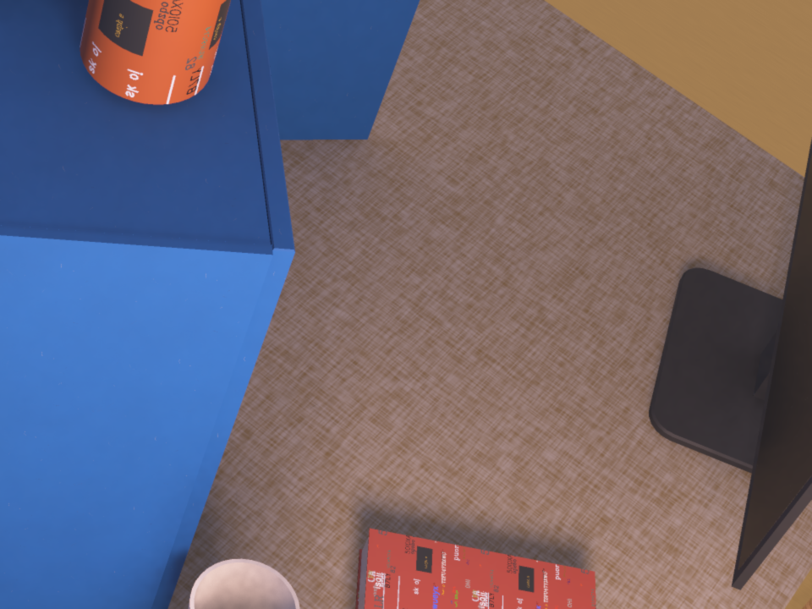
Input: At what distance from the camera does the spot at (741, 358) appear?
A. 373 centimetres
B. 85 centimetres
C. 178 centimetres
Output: C
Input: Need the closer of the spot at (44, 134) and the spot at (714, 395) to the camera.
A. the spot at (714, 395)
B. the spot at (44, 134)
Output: B
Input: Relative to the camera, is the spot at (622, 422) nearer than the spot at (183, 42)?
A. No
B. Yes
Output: A
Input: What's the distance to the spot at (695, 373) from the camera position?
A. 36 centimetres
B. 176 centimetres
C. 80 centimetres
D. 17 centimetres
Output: B
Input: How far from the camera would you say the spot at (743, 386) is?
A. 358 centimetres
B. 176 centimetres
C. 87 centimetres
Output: B
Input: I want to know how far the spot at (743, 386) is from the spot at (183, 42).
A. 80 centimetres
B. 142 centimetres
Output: A
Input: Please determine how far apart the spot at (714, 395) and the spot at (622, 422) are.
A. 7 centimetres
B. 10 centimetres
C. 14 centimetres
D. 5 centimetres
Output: B
